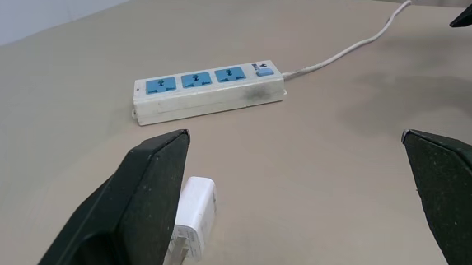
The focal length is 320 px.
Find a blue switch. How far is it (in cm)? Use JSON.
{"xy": [262, 72], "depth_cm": 40.2}
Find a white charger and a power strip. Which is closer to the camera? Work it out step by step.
White charger: pixel (196, 207), depth ≈ 23.2 cm
Power strip: pixel (176, 96), depth ≈ 36.5 cm
Comparison: 23.2 < 36.5
Closer to the camera: white charger
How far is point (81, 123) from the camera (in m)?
0.383
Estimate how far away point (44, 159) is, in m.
0.333
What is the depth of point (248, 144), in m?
0.345
